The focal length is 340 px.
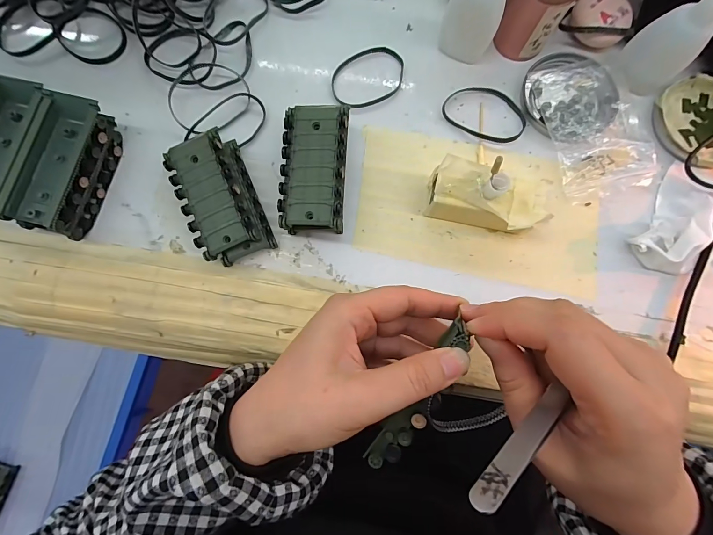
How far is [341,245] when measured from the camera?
0.892 feet

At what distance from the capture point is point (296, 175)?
0.239 m

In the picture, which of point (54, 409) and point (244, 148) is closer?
point (244, 148)

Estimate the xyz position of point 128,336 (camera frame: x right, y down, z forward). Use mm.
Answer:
(-171, 52, 256)

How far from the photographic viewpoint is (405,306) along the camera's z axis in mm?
199

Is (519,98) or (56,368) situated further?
(56,368)

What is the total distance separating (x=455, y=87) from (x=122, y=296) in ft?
1.044

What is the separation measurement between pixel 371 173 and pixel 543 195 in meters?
0.130

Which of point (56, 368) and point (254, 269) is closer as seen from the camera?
point (254, 269)

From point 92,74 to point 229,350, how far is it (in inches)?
10.51

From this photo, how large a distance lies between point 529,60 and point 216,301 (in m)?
0.332

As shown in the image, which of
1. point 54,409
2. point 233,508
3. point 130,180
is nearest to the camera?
point 233,508

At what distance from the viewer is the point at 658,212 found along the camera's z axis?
0.278 meters

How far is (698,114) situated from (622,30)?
0.100 meters

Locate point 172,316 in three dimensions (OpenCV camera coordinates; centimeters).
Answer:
(-13.7, 3.6, 25.4)

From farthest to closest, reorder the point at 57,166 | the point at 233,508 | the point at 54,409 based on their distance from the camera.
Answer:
the point at 54,409 → the point at 57,166 → the point at 233,508

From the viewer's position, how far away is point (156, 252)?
10.54 inches

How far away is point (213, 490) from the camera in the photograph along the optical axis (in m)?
0.153

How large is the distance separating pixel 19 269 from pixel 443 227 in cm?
32.5

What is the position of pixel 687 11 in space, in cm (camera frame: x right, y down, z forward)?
(23.6, -18.2, 24.4)

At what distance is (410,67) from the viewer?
301 mm

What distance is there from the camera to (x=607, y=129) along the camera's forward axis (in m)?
0.282

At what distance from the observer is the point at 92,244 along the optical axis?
0.873 ft
